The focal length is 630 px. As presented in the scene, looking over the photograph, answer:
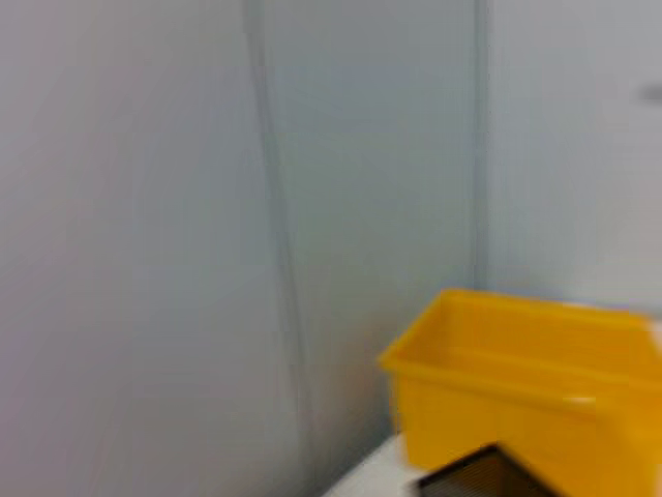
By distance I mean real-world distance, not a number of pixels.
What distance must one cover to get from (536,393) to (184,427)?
0.260 m

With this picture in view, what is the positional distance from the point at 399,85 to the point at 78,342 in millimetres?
401

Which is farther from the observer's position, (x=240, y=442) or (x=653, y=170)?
(x=653, y=170)

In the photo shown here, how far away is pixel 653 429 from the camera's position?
544 millimetres

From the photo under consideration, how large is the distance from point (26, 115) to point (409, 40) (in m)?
0.406

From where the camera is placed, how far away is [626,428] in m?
0.442

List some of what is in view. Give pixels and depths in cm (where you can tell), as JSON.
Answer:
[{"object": "bin", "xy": [517, 384]}, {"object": "pen holder", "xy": [481, 479], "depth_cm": 43.5}]

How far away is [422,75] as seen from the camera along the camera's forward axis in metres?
0.667

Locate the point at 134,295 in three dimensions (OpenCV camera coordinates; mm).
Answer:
(-124, 30, 417)

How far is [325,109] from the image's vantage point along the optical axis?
0.542m

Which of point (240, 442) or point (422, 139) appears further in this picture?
point (422, 139)

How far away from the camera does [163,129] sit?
1.361ft

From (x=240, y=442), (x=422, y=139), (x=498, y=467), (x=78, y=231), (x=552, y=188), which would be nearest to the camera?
(x=78, y=231)

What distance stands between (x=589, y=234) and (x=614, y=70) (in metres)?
0.198

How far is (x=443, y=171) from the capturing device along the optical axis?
737mm

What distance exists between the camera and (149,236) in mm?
418

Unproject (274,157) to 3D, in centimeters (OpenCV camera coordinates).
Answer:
(-3.9, -7.4, 50.0)

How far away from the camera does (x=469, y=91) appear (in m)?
0.763
